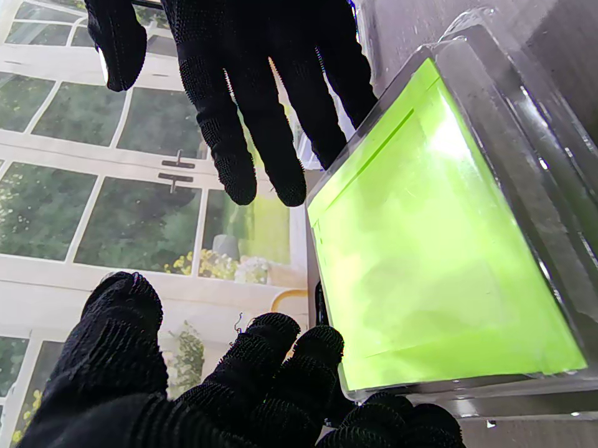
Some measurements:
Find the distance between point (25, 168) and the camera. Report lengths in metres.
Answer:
about 0.590 metres
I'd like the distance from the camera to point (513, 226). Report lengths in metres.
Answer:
about 0.101 metres
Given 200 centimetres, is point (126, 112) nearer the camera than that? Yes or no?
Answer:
yes
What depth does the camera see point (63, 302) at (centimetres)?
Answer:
about 47.7 centimetres
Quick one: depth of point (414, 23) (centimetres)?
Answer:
about 28.6 centimetres
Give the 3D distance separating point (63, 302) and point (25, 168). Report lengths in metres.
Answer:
about 0.301 metres
